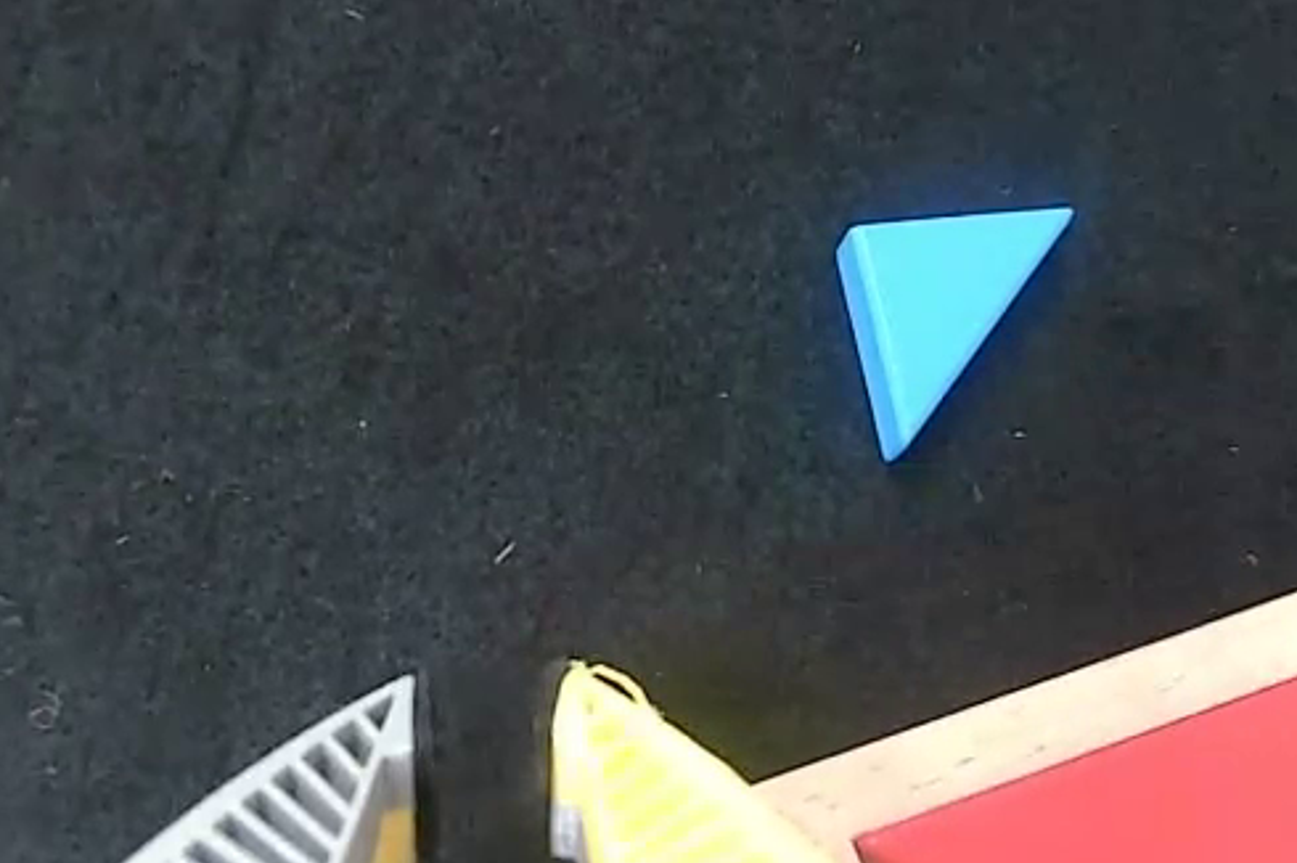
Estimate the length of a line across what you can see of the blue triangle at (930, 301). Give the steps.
Real span ≈ 2.5 cm
Edges: (841, 237), (985, 340)
Span in the image = sqrt((985 - 841)^2 + (340 - 237)^2) = 177 px
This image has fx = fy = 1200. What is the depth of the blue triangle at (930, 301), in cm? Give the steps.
Distance = focal length * real span / span in the image = 1200 * 2.5 / 177 = 16.9 cm
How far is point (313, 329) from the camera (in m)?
0.173
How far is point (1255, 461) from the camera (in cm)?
17.0
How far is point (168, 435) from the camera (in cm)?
16.8
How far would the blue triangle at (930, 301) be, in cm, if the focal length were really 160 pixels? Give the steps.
Distance = focal length * real span / span in the image = 160 * 2.5 / 177 = 2.3 cm
